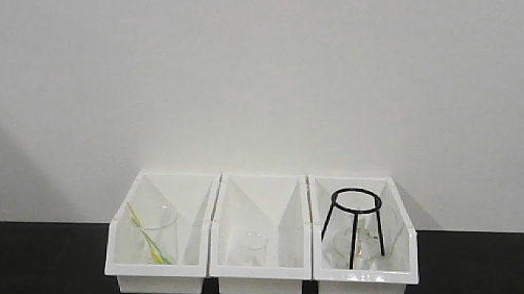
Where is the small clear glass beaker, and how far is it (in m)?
(253, 245), 0.926 m
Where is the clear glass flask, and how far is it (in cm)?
(364, 255), 89.0 cm
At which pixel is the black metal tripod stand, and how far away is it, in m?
(378, 199), 0.939 m
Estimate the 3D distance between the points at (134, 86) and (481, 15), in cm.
59.0
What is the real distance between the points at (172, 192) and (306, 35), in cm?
37.4
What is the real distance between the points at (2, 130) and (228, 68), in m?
0.44
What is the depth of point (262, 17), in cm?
84.1
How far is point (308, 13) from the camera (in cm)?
83.4
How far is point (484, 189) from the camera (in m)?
0.96
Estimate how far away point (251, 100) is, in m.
0.91
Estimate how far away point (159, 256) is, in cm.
88.1
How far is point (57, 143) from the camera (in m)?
0.96
